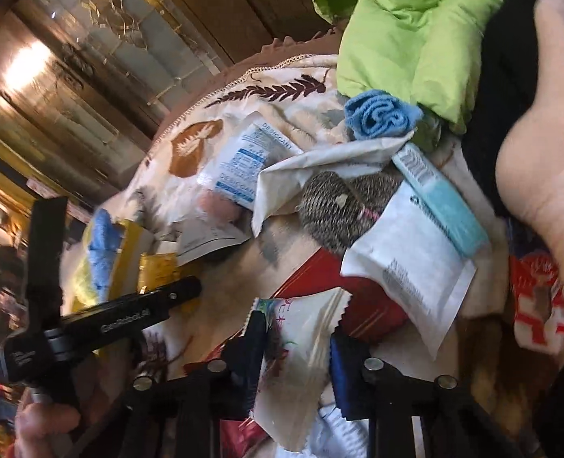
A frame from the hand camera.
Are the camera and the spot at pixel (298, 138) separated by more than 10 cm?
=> yes
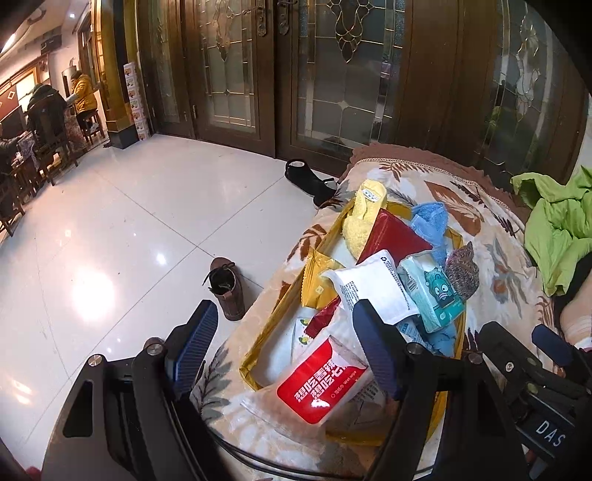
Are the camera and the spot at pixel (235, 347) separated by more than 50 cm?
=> no
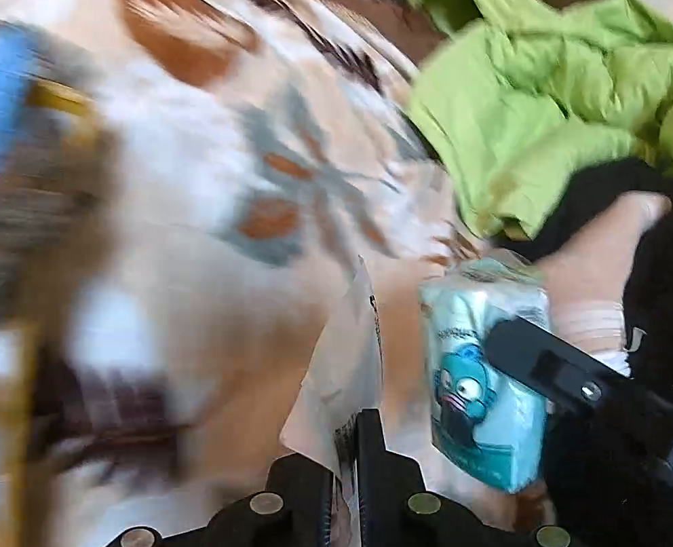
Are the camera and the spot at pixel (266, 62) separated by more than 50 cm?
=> no
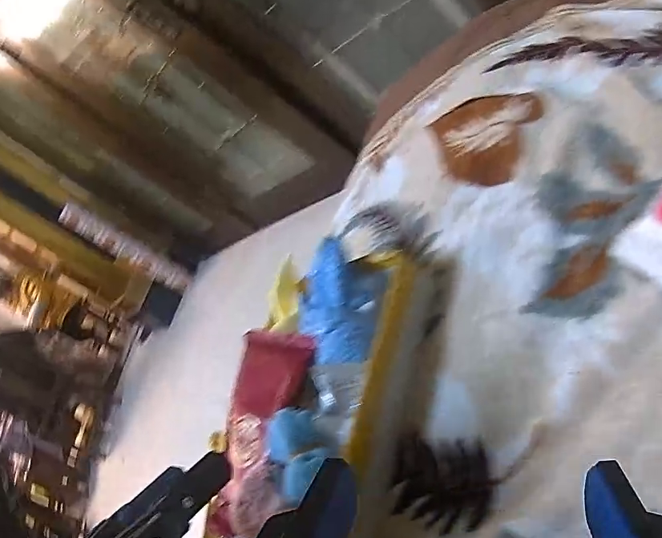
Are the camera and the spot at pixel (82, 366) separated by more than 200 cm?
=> yes
